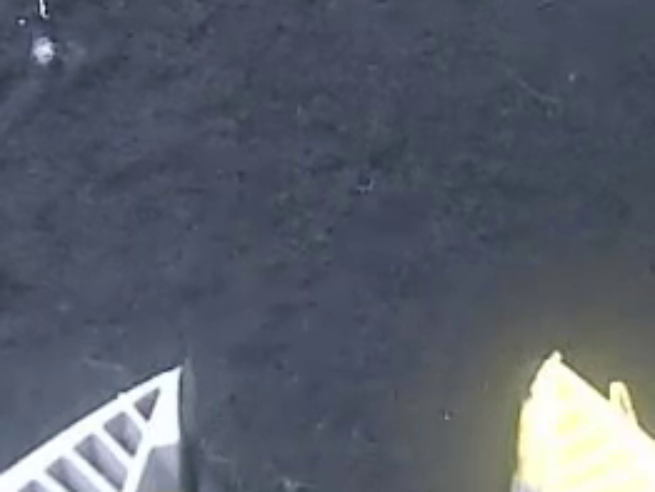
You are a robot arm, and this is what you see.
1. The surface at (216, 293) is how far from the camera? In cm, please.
It's 23.0 centimetres away.
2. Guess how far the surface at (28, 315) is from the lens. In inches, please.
Roughly 8.7 inches from the viewpoint.
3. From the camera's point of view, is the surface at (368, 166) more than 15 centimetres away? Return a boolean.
True
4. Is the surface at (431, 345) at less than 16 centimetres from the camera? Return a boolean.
False
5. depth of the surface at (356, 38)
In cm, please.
Its depth is about 27.7 centimetres.
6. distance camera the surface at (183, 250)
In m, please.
Depth: 0.234 metres.
